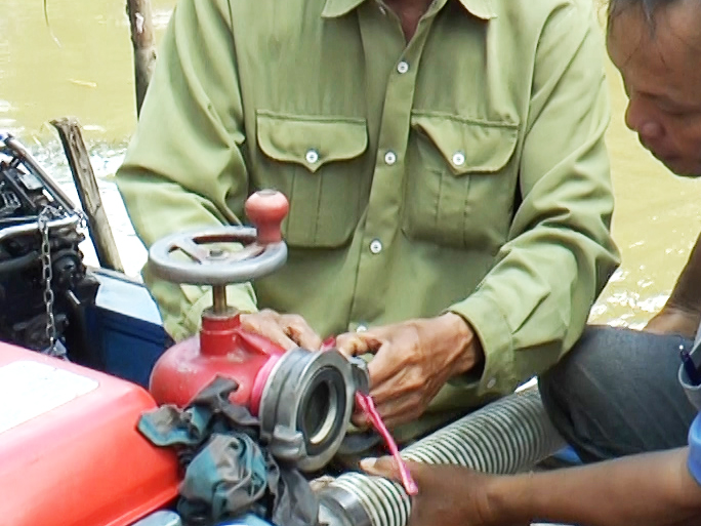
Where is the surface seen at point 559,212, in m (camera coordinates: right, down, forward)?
(0.33, -0.08, 2.44)

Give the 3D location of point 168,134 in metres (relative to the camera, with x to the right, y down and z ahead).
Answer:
(-0.30, -0.21, 2.48)

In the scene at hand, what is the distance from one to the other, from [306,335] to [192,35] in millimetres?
665

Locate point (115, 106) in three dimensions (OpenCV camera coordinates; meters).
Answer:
(-1.34, -0.90, 8.66)

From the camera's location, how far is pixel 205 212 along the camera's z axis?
241cm

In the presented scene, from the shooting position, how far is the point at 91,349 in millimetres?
4238

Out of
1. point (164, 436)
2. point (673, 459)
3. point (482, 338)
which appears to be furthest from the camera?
point (482, 338)

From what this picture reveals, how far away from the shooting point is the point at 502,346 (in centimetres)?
230

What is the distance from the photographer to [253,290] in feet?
8.35

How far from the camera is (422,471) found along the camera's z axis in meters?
2.03

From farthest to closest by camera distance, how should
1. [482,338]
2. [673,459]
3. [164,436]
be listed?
[482,338], [673,459], [164,436]

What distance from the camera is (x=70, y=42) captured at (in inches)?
390

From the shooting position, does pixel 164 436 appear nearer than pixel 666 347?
Yes

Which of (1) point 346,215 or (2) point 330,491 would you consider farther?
(1) point 346,215

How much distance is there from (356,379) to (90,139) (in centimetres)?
648

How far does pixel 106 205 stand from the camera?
23.4 ft

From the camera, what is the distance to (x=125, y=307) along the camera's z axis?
4.19m

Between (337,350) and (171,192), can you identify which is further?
(171,192)

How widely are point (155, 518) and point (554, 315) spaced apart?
98 centimetres

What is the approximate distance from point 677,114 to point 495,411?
2.36 ft

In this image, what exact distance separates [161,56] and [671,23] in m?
1.10

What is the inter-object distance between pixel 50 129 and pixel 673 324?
5941 mm

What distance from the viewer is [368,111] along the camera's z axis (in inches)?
101
